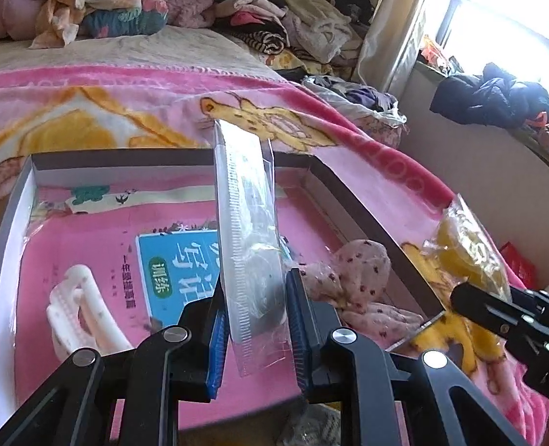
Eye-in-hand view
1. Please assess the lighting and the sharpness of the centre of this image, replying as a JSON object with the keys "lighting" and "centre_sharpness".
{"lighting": "bright, from the upper right", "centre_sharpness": "reasonably sharp"}
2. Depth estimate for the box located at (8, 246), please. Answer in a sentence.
From the lens, the box located at (8, 246) is about 13.9 cm away.
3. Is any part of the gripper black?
Yes, its fingers are black.
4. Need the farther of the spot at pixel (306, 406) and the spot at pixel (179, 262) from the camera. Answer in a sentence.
Of the spot at pixel (306, 406) and the spot at pixel (179, 262), the one sitting further away is the spot at pixel (179, 262).
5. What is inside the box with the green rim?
The rim of the box is black and white rather than green, and the box holds several small items, including a light blue rectangular item and pale fabric pieces.
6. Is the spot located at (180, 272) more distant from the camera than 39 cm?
no
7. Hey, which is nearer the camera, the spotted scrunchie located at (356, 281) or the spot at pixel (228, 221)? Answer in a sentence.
Comparing how far the spotted scrunchie located at (356, 281) and the spot at pixel (228, 221) are from the camera, the nearer is the spot at pixel (228, 221).
